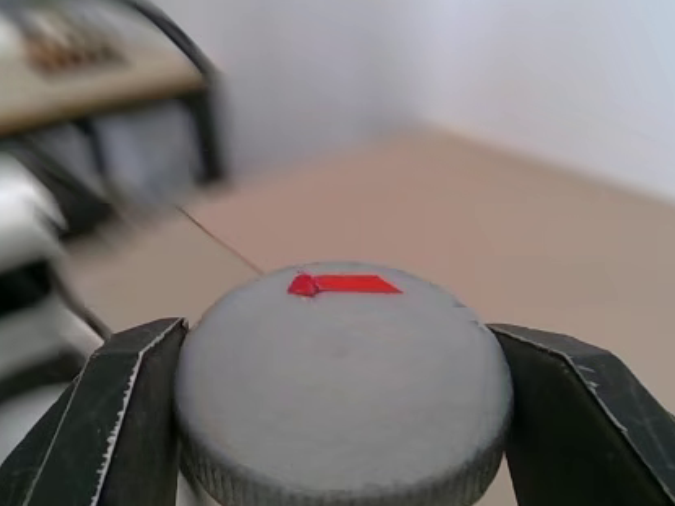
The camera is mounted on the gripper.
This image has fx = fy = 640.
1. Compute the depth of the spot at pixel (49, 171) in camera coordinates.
approx. 7.1 inches
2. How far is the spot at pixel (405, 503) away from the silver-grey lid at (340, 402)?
approx. 0.6 inches
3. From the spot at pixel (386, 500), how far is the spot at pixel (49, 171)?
approx. 5.9 inches
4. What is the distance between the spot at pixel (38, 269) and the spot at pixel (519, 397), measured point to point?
approx. 5.6 inches
